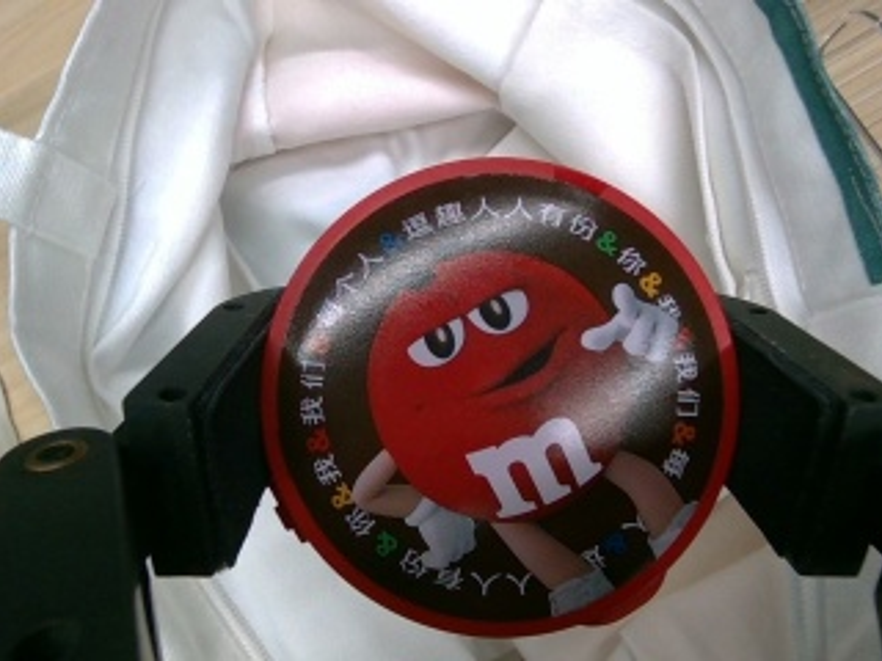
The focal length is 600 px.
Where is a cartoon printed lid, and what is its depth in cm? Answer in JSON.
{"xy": [500, 373], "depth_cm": 7.2}
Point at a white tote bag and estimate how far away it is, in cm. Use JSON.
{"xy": [241, 111], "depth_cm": 21.9}
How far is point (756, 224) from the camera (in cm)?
17.3
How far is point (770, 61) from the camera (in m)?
0.171
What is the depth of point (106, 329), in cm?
18.8
